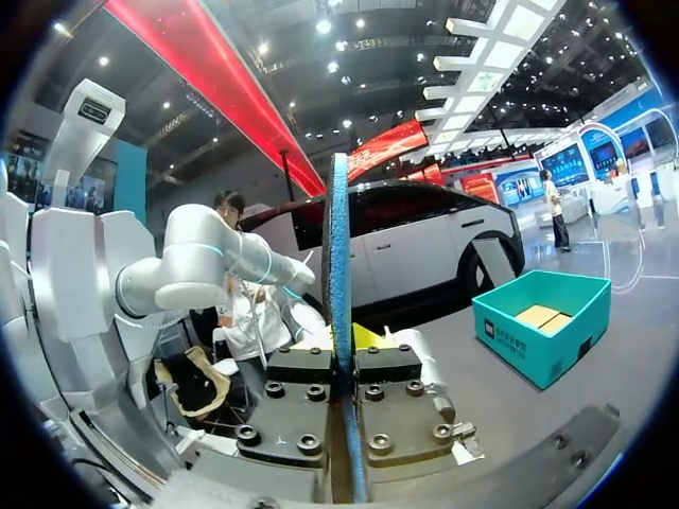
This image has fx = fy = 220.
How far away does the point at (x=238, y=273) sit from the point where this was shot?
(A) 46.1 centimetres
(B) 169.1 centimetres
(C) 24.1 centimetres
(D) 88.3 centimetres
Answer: (A)
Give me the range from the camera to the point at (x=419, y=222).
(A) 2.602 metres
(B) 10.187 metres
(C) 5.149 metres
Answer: (A)
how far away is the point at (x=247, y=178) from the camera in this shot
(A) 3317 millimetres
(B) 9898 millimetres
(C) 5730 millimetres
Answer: (C)
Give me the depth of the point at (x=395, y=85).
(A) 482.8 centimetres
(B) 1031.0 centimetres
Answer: (A)
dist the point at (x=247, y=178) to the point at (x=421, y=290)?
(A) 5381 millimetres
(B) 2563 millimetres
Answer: (A)
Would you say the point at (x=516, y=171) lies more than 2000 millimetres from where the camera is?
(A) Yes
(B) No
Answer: (A)
